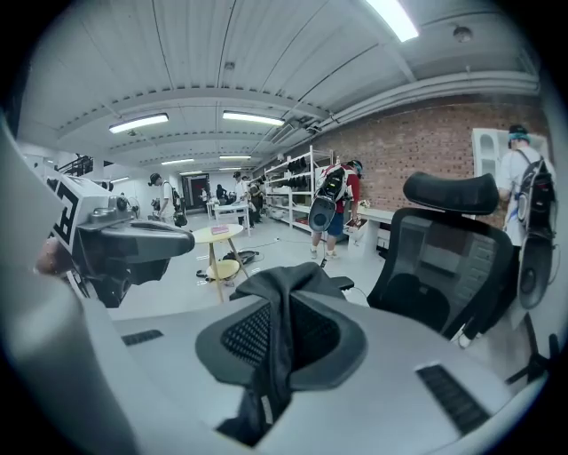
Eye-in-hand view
[INFO] camera range to point (278, 132): 3.42 m
[INFO] camera range to point (171, 139): 2.66 m
[INFO] camera range to point (336, 142): 2.63 m
[INFO] camera range to point (319, 162): 3.21 m
[INFO] camera range to point (379, 209): 2.10 m
[INFO] camera range to point (355, 236): 1.91 m
[INFO] point (197, 139) depth value: 3.01 m
[INFO] Euclidean distance point (319, 162) to point (379, 209): 1.92 m
